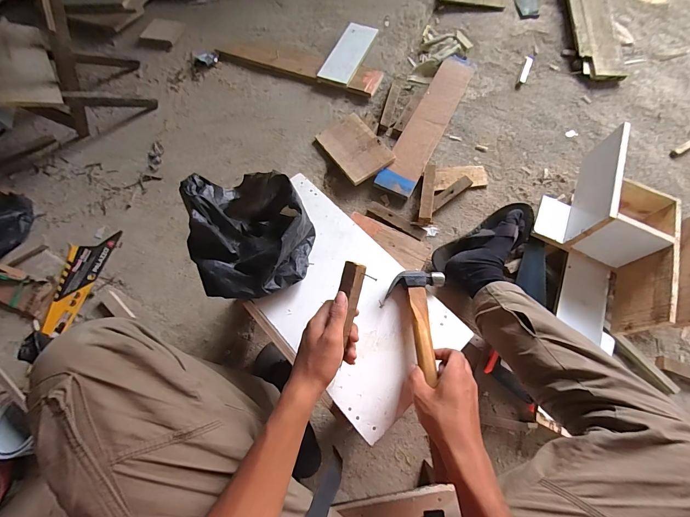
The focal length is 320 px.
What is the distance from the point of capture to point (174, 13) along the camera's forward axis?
3.943 ft

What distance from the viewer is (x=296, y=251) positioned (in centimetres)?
52.6

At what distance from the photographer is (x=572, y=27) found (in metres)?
1.07

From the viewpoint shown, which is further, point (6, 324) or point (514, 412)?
point (6, 324)

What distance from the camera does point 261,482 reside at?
315 millimetres

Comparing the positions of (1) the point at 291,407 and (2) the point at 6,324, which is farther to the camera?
(2) the point at 6,324

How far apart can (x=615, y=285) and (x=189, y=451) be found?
0.89 meters

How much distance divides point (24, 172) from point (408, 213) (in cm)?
115.2

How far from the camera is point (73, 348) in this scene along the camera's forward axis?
330 millimetres

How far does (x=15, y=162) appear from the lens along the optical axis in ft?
3.15

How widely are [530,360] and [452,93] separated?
0.83 metres

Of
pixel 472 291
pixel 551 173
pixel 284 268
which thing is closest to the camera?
pixel 284 268

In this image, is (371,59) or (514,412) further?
(371,59)

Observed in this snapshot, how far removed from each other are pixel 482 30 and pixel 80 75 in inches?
54.48

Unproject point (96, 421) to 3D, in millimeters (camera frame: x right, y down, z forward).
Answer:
(-243, 160, 312)

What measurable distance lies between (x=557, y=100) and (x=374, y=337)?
1.01 metres

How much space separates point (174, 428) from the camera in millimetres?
342

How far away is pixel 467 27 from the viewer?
111.6 cm

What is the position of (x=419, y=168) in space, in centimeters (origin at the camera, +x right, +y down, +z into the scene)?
(20.9, -25.2, 89.2)

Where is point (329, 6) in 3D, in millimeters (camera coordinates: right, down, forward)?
(-58, -912, 1154)

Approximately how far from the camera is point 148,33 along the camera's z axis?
1144mm

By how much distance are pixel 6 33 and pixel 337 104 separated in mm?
908

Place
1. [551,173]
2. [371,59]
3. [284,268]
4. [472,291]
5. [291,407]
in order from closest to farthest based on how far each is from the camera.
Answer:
[291,407] < [284,268] < [472,291] < [551,173] < [371,59]
